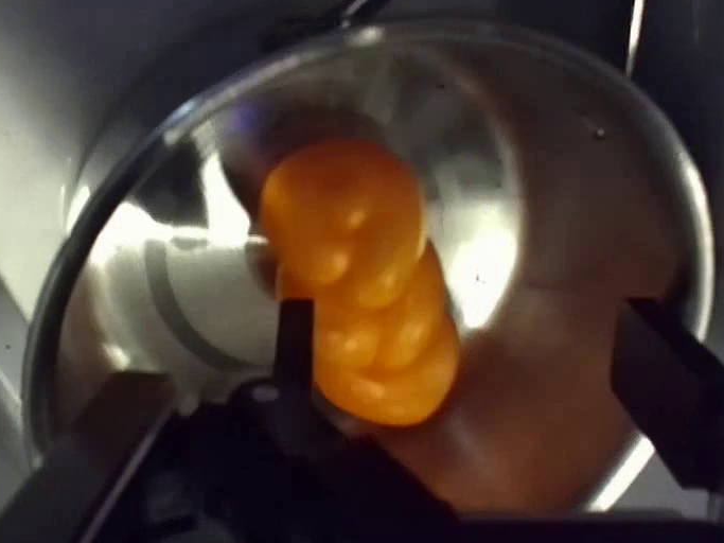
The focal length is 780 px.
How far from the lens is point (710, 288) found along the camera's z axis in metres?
0.15

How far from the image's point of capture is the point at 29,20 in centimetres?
14.8

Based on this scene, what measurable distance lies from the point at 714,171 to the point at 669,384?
0.04 m

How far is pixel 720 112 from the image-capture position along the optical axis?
0.13 metres

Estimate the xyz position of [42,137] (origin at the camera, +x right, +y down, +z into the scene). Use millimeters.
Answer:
(-67, -28, 162)

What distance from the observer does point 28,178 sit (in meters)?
0.17

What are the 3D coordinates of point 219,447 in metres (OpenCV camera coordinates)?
(-0.020, 0.025, 0.109)

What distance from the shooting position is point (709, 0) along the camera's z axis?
0.401ft

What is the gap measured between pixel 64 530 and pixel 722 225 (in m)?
0.12

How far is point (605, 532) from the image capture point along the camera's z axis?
89mm

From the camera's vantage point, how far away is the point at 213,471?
10.7cm

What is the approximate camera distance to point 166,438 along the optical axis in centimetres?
10.9

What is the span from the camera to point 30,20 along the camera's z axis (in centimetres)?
14.8

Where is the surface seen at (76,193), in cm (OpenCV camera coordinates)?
(-6.2, -1.7, 16.7)
